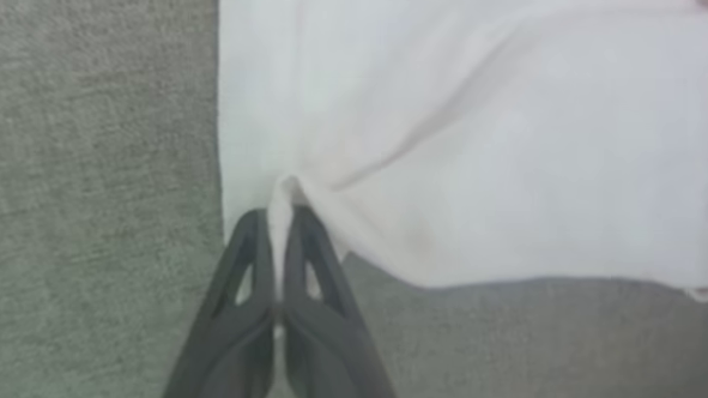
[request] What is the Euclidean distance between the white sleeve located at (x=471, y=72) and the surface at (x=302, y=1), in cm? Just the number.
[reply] 3.7
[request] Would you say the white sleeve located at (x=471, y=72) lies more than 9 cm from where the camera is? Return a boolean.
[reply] True
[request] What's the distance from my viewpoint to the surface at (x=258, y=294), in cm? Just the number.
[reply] 8.3
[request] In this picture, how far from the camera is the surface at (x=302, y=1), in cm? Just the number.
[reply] 11.1
